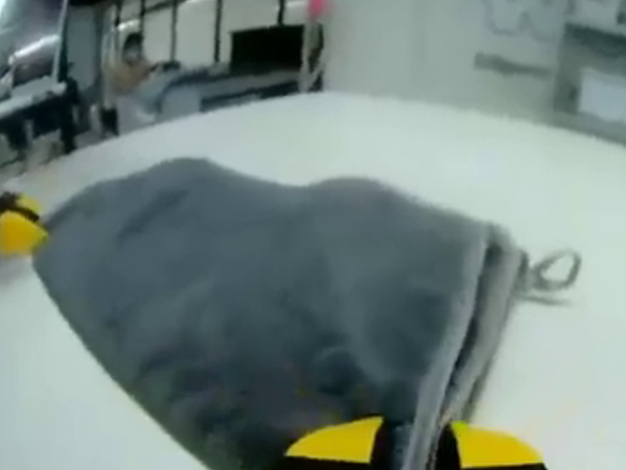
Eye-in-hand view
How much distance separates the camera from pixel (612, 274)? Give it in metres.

About 0.21 metres

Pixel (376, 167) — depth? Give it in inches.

About 17 inches

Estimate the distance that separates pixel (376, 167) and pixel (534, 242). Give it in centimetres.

About 21 centimetres

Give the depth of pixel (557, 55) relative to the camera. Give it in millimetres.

About 1978 millimetres

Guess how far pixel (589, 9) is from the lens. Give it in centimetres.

About 144 centimetres

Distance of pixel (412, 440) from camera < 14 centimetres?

Yep

